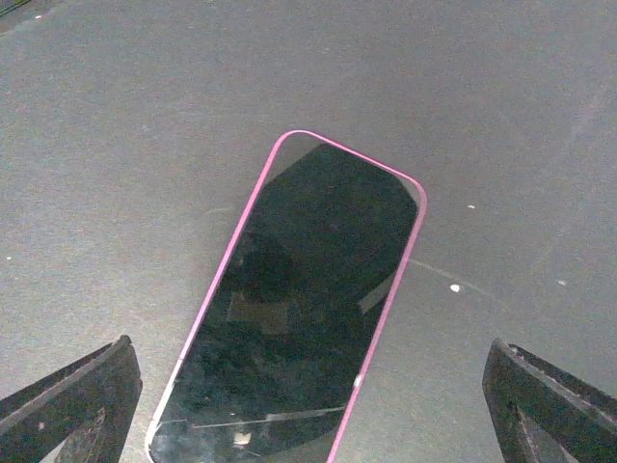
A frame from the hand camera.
Please determine how far apart the point at column 118, row 25 and the point at column 477, row 120 are. Use cm. Roughly is fine.
=> About 18 cm apart.
I'd like to know how much farther the point at column 320, row 398 is than the point at column 508, row 441 from where the camera is. Use cm. Roughly is fine.
=> Around 7 cm, I think.
Roughly how far is the point at column 320, row 398 from the point at column 508, row 441 in the actual scene? Use cm. Roughly is fine.
=> Close to 9 cm.
For this image, determine the depth of the point at column 295, row 238. Use cm. Roughly is fine.
=> Approximately 17 cm.
The point at column 456, row 79 from the point at column 159, row 302, distance? Use cm. Roughly is fine.
=> About 18 cm, straight-line.
